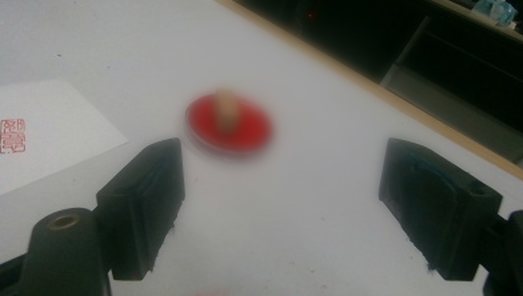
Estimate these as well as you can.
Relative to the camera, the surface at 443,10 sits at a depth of 94.9 centimetres.
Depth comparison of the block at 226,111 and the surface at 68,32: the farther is the surface at 68,32.
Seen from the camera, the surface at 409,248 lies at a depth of 22.9 centimetres.
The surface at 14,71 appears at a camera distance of 24.4 centimetres.
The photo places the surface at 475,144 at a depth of 45.1 centimetres.
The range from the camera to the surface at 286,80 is 37.8 centimetres.
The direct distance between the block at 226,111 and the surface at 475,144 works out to 42.6 centimetres.
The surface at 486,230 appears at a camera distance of 6.6 centimetres.
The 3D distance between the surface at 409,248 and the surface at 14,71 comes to 35.7 centimetres.
